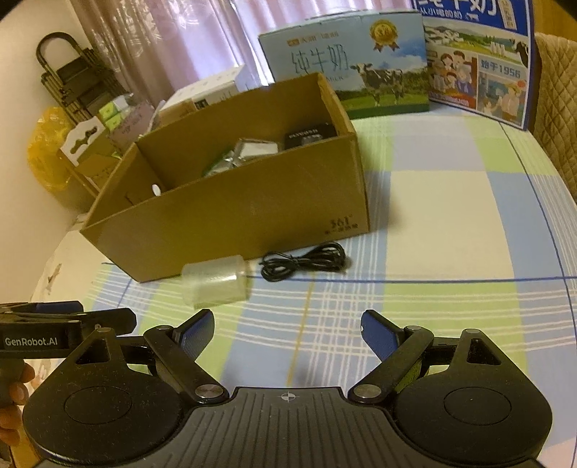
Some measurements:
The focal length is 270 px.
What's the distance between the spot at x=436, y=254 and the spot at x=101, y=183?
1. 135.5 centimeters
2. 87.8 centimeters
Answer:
1.
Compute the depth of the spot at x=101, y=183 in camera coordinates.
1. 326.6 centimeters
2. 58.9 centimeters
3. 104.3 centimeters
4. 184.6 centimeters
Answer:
3.
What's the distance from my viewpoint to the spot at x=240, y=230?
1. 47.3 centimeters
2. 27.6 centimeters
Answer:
2.
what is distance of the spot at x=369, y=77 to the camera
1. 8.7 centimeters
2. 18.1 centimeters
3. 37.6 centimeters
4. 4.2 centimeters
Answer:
3.
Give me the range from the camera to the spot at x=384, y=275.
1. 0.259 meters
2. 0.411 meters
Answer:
1.
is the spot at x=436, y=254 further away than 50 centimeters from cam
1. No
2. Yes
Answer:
1.
